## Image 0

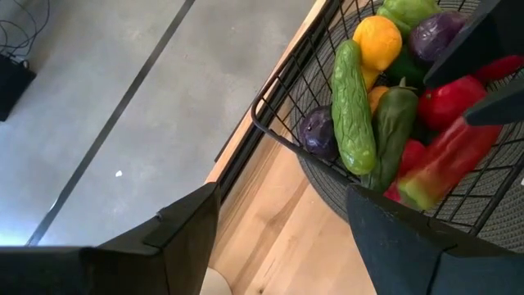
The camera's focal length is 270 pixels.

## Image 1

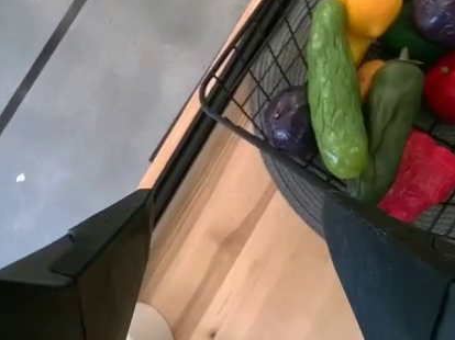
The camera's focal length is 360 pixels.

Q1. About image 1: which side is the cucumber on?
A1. right

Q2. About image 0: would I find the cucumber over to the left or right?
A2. right

